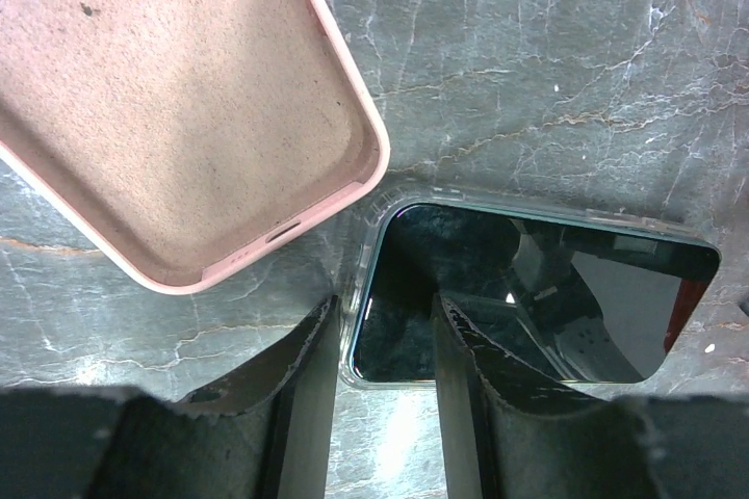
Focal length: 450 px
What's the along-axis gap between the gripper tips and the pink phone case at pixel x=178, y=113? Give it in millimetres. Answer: 13 millimeters
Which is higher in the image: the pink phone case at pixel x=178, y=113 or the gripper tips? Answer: the pink phone case at pixel x=178, y=113
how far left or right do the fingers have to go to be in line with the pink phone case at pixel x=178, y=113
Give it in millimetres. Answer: 49 millimeters to the left
